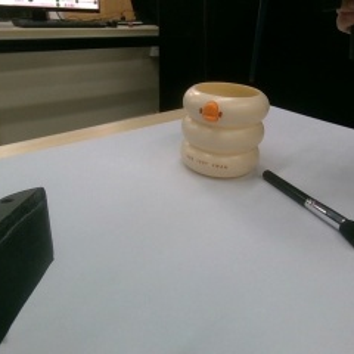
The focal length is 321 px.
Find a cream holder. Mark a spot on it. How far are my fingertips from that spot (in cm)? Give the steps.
Where the fingertips would meet: pixel (200, 198), depth ≈ 11.4 cm
Cream holder: pixel (223, 129), depth ≈ 36.0 cm
Ahead = object depth - fingertip depth = 36.0 - 11.4 = 24.6 cm
Right of the fingertips ≈ 4.7 cm
Down from the fingertips ≈ -6.2 cm
Distance = sqrt(ahead^2 + right^2 + down^2) = sqrt(24.6^2 + 4.7^2 + (-6.2)^2) = 25.8 cm
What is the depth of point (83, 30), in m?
1.342
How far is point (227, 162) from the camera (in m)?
0.376
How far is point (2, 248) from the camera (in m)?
0.067
